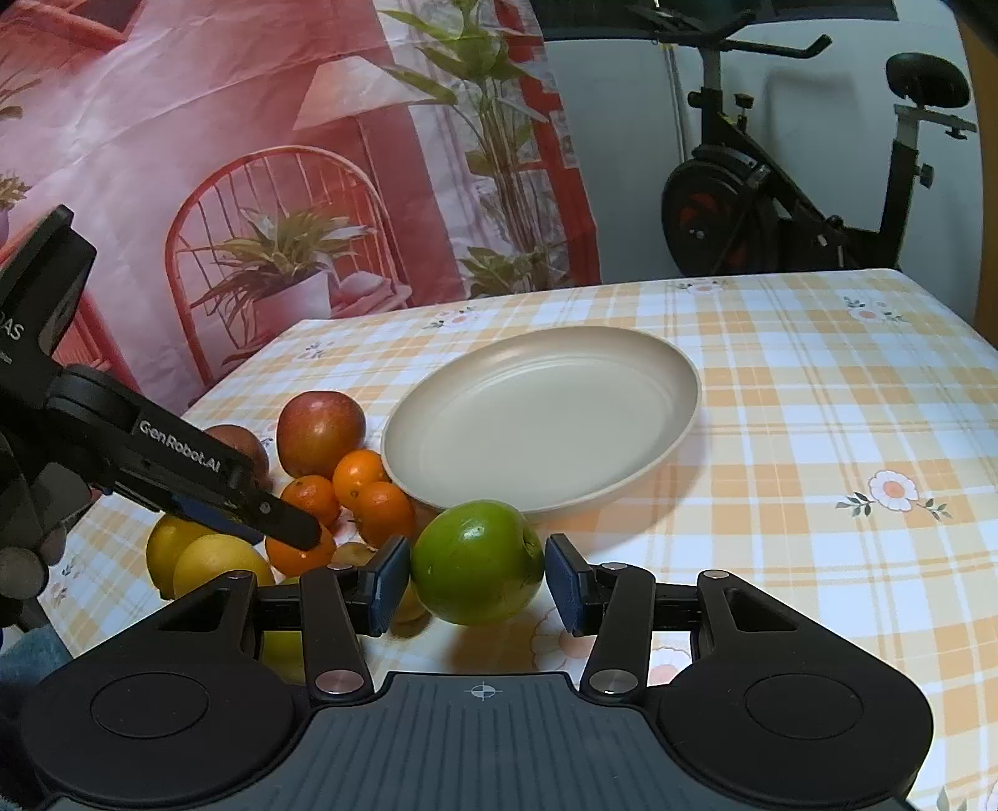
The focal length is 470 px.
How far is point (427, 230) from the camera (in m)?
0.83
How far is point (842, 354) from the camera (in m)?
0.26
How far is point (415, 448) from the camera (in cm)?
29.7
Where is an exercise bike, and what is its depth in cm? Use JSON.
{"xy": [725, 223], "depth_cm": 107.9}
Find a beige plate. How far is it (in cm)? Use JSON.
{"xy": [549, 420], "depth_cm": 29.1}
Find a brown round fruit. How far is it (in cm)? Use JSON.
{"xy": [320, 426], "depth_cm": 28.4}
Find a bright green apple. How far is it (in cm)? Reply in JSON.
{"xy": [476, 559], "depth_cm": 12.8}
